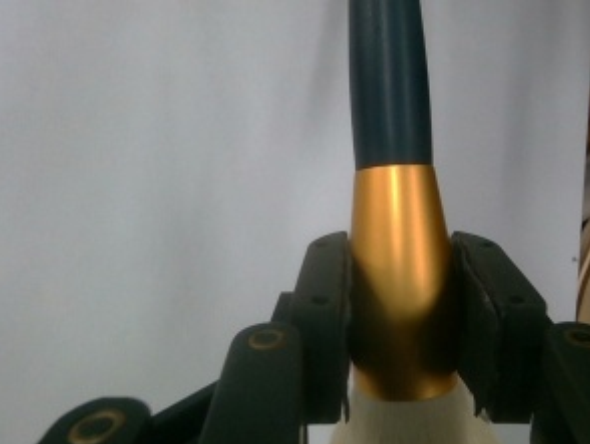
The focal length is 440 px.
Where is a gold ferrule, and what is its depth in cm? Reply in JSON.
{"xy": [402, 326], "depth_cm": 7.3}
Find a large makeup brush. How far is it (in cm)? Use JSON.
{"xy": [414, 436], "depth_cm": 7.2}
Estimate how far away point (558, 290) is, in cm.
19.1
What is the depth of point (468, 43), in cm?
21.9
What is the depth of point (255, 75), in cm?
19.9
